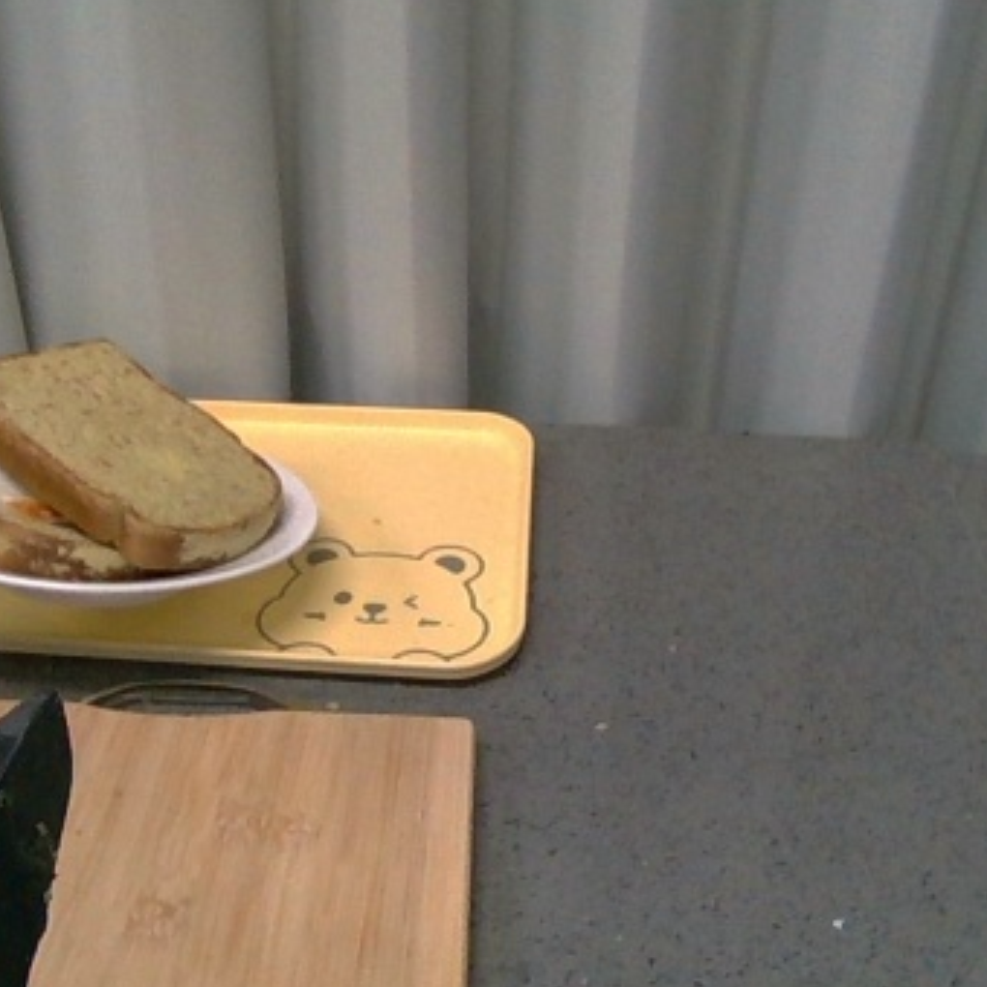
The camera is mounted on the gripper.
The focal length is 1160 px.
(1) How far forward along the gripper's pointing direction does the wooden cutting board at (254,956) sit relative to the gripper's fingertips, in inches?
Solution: 6.4 in
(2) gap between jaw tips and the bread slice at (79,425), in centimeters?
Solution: 42.1 cm
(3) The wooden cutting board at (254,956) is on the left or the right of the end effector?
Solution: Left
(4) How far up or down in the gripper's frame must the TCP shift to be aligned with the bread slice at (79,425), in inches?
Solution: Down: 6.4 in
